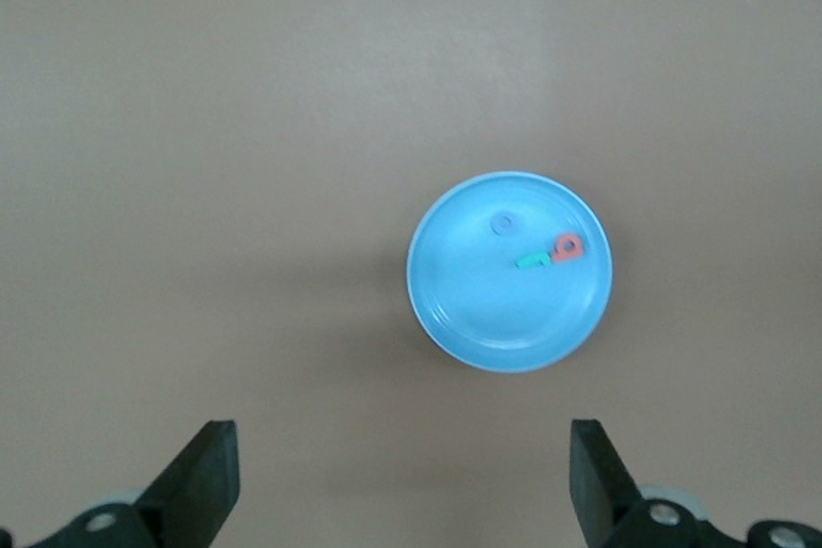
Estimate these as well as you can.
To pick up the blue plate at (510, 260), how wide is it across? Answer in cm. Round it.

roughly 20 cm

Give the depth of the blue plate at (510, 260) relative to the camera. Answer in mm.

Depth: 560 mm.

